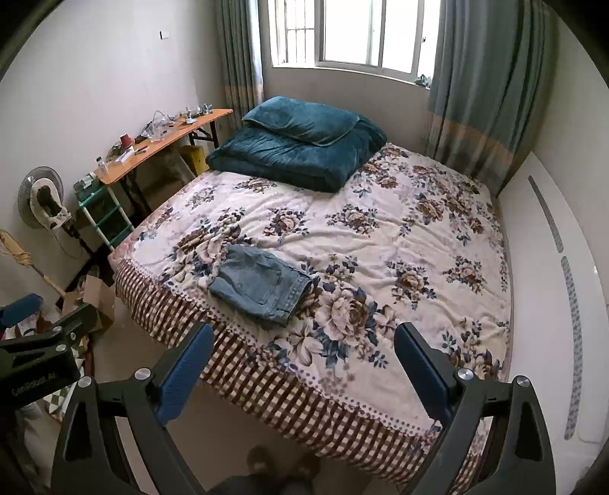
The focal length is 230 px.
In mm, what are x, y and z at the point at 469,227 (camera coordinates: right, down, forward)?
(885, -158, 1011)

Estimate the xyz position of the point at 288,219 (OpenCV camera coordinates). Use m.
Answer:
(-0.062, -0.167, 1.028)

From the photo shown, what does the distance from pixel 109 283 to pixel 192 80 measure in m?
1.987

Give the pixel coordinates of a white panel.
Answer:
[552,286]

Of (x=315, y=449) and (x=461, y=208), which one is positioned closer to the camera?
(x=315, y=449)

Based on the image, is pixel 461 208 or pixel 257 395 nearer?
pixel 257 395

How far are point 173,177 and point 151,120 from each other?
601mm

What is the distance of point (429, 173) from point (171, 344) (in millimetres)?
1643

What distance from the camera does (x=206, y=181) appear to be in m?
1.310

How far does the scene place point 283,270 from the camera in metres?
0.770

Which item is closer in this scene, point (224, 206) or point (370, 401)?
point (370, 401)

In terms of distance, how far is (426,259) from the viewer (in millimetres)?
895

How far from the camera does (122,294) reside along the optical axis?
32.66 inches

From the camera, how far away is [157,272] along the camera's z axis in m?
0.843

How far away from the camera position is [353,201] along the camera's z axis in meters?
1.106

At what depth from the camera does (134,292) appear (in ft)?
2.595

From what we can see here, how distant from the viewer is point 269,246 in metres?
0.926

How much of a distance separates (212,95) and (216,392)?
259.4cm
